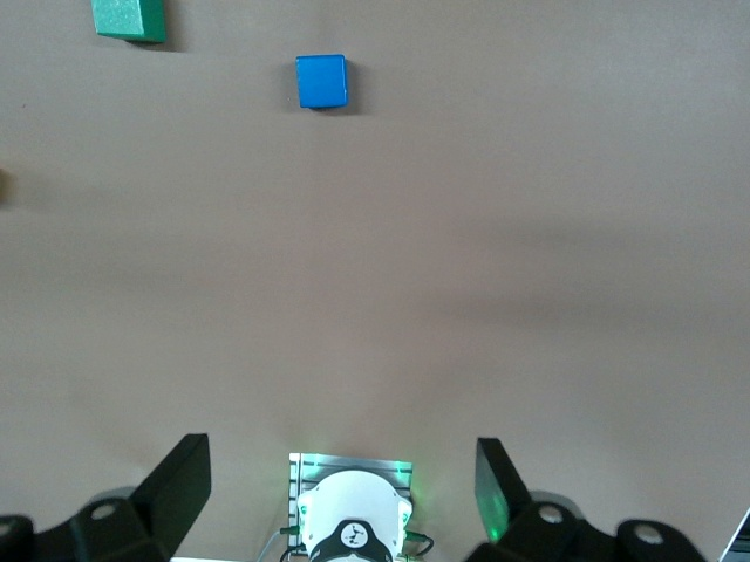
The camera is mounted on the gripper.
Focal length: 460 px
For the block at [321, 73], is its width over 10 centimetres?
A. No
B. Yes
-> A. No
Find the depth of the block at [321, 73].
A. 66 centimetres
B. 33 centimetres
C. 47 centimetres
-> C. 47 centimetres
